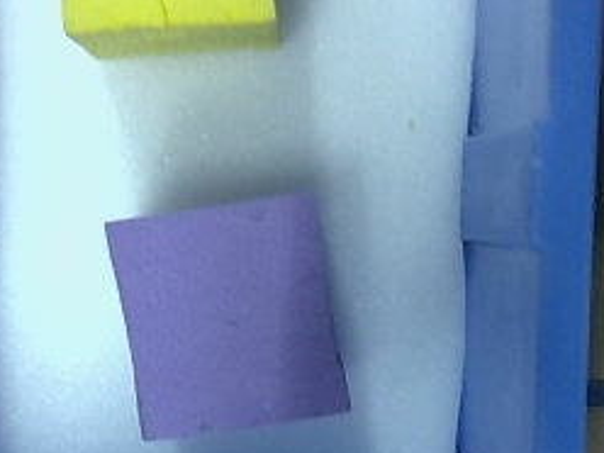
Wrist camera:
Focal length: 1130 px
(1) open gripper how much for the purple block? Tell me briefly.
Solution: 5.6 cm wide.
